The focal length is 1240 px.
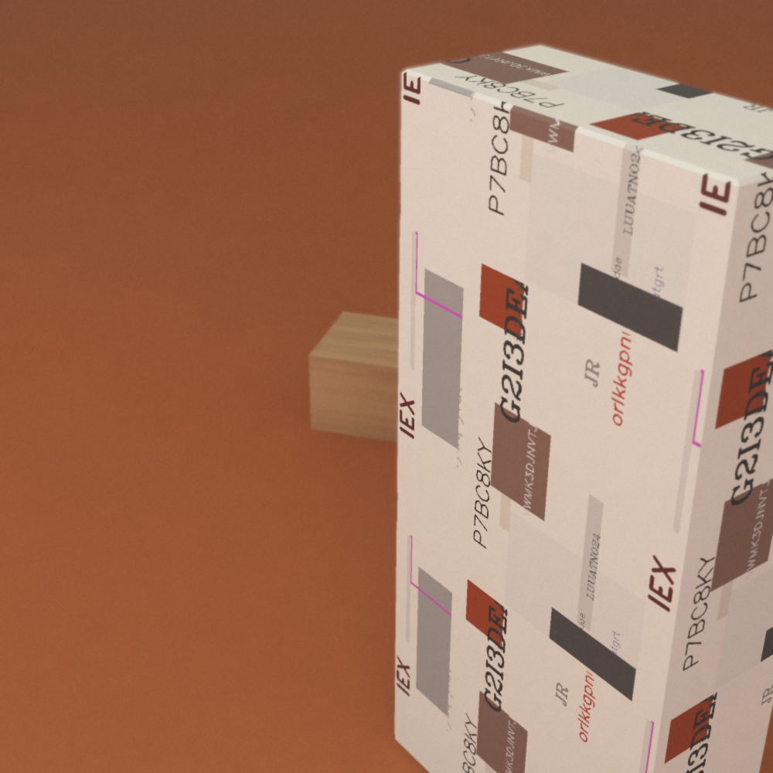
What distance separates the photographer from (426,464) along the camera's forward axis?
290 mm

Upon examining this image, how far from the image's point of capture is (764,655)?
0.263m

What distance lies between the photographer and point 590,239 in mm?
224

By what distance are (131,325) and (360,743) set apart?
28.9 centimetres

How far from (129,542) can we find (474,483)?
187mm

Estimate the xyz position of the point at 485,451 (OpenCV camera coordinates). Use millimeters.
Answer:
(21, 14, 270)

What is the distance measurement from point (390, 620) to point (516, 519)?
0.133 metres

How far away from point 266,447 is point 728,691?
255 mm

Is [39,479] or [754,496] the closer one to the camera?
[754,496]

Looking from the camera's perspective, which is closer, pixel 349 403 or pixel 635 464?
pixel 635 464

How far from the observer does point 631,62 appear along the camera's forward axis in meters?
1.026

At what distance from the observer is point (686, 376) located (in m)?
0.214

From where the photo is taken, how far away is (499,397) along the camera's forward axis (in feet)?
0.853

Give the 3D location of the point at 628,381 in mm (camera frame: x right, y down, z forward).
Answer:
(44, -1, 227)

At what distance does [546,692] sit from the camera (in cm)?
27.6

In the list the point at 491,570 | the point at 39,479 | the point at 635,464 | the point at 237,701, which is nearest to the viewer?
the point at 635,464

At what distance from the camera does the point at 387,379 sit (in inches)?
18.65

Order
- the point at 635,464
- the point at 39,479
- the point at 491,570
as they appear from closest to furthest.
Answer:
the point at 635,464 < the point at 491,570 < the point at 39,479

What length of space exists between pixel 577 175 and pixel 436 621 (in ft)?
0.426

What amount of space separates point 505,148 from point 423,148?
0.085 ft

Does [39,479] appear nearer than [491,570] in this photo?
No

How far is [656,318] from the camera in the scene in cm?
21.6

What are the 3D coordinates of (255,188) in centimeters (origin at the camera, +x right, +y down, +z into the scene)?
(-7.9, -11.9, 74.7)
